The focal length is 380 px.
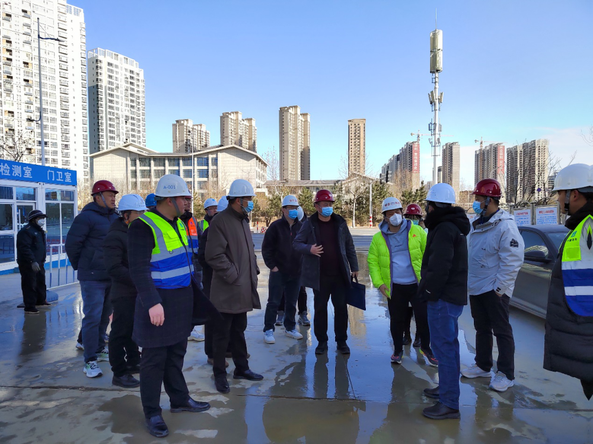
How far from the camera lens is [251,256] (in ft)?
13.4

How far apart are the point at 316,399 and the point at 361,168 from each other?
38.9 meters

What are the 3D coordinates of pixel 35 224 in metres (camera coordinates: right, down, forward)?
(-4.69, 0.04, 6.82)

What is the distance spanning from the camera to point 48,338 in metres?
5.36

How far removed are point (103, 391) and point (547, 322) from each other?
387 centimetres

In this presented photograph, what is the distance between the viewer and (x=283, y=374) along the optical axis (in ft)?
13.4

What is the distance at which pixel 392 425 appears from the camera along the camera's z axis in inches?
121

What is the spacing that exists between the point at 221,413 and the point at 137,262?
1.50 meters

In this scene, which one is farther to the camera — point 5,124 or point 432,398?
point 5,124

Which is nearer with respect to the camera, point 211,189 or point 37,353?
point 37,353

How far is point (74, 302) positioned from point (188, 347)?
12.5 feet

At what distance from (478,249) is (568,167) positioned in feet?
5.15

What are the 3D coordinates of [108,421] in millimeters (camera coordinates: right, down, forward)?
(-1556, 1646, 3141)

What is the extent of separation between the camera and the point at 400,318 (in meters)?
4.41

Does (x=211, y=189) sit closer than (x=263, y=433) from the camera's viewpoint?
No

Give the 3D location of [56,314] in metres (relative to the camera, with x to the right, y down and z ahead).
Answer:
(-4.20, 1.62, 6.64)

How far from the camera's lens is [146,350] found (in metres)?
3.04

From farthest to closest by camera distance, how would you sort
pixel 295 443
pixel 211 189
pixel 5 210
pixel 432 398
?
pixel 211 189, pixel 5 210, pixel 432 398, pixel 295 443

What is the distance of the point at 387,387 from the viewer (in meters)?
3.77

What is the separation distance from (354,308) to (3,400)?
5.21 meters

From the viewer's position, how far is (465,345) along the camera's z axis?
5098mm

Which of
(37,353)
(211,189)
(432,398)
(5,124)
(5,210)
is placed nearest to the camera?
(432,398)

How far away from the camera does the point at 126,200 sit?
4113 mm
